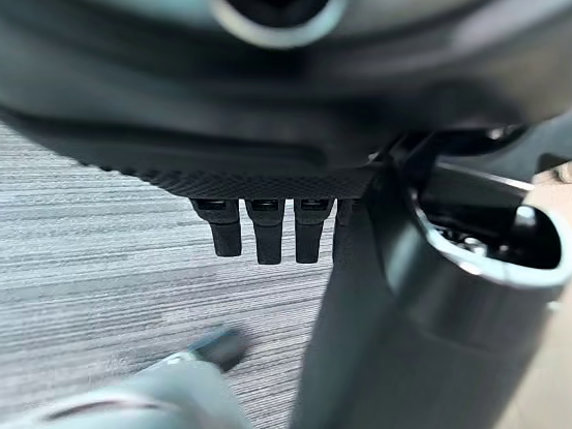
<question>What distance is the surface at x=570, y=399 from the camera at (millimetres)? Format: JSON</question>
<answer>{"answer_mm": 380}</answer>
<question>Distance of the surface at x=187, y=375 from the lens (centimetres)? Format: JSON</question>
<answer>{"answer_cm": 21.6}</answer>
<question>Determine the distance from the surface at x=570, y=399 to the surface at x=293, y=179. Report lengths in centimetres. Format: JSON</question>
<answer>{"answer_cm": 54.4}</answer>
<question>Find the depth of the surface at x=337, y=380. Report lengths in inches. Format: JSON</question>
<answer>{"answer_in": 3.1}</answer>
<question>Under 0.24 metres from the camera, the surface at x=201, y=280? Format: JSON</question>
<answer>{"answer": false}</answer>
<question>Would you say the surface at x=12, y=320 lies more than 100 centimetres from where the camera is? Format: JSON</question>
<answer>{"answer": false}</answer>
